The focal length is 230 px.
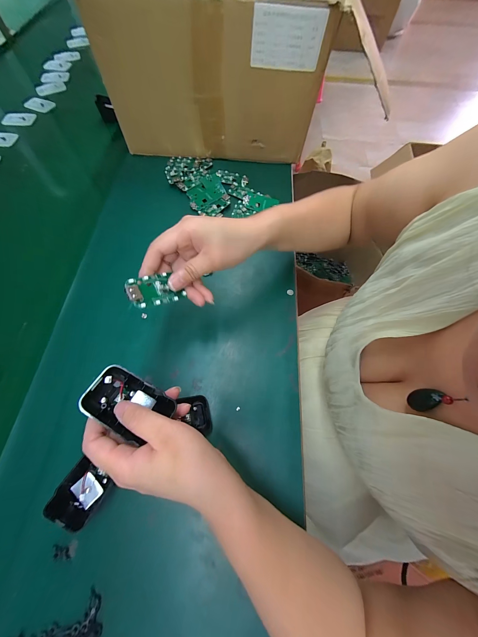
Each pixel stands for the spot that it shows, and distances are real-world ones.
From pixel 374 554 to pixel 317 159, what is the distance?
1318 mm

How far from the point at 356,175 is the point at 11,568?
2.129 meters

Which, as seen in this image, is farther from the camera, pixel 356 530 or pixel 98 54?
pixel 98 54

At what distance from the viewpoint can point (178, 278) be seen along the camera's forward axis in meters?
0.237

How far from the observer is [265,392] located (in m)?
0.306

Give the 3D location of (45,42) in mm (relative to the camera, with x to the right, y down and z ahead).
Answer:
(-651, -929, 787)

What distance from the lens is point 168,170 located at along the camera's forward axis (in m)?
0.461

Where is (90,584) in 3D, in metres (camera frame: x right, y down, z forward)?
(-0.145, 0.260, 0.228)

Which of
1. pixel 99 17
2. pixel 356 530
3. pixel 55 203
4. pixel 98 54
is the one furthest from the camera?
pixel 55 203

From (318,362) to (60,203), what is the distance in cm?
134.7

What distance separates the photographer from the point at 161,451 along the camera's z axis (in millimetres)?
169

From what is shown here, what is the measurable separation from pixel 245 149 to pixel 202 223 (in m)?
0.346

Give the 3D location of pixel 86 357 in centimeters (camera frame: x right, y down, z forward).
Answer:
(-20.5, 5.3, 31.4)

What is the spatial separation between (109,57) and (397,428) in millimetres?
620

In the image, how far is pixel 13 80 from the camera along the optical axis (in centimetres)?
78.9

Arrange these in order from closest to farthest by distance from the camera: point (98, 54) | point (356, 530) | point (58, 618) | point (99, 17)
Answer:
point (58, 618)
point (356, 530)
point (99, 17)
point (98, 54)

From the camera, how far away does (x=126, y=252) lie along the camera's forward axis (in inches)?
15.63

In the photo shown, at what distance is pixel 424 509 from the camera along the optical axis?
15.9 centimetres

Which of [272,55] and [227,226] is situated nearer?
[227,226]

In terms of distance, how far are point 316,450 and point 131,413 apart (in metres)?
0.230

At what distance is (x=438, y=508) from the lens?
149 mm

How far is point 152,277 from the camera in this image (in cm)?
23.4

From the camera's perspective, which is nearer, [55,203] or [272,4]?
[272,4]
